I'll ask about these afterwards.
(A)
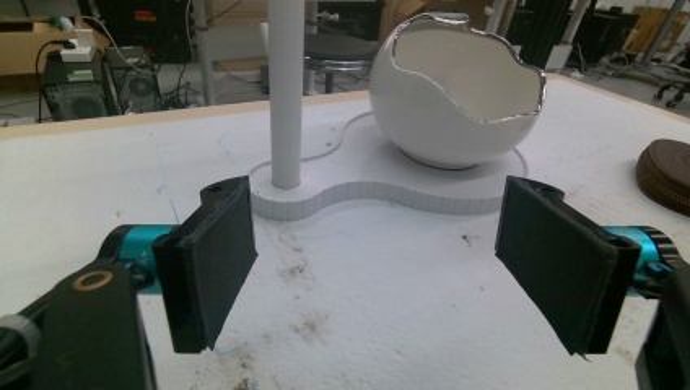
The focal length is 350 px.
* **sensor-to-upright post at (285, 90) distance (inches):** 8.3
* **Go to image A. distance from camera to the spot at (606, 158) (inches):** 15.3
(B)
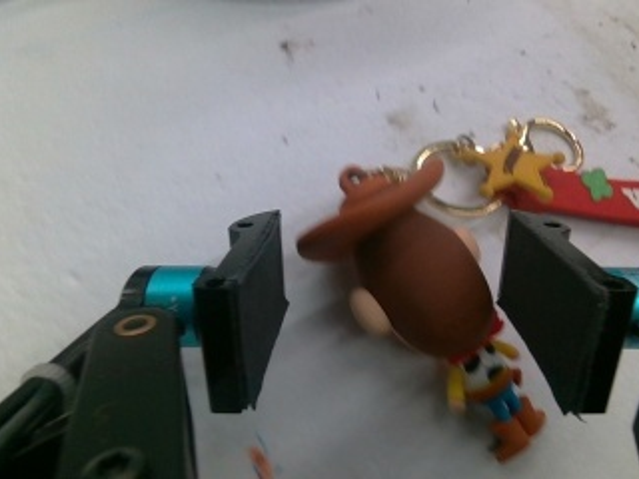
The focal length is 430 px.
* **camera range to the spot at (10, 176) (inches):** 5.0
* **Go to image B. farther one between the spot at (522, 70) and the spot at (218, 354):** spot at (522, 70)
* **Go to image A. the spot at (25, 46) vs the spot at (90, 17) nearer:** spot at (25, 46)
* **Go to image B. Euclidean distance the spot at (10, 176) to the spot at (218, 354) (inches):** 3.7
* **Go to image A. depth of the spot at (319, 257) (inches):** 8.3
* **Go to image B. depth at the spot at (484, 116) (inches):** 5.9
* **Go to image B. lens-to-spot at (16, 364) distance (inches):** 4.0
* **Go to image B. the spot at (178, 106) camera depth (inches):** 5.6
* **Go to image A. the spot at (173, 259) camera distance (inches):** 2.6
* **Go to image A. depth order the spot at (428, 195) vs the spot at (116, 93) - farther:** spot at (116, 93)
